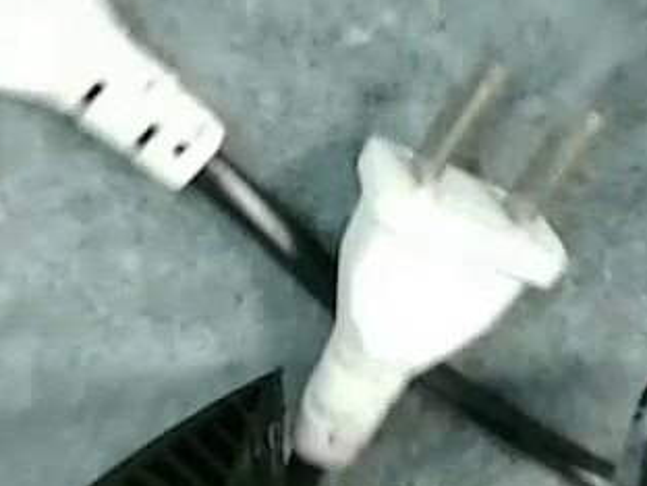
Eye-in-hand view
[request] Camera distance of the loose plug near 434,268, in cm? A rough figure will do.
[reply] 10 cm
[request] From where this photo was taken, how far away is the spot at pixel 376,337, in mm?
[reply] 105 mm
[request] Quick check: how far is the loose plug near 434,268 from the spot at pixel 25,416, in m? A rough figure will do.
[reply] 0.06 m
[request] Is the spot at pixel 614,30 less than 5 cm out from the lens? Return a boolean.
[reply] False
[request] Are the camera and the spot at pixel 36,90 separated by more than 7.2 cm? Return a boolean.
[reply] True
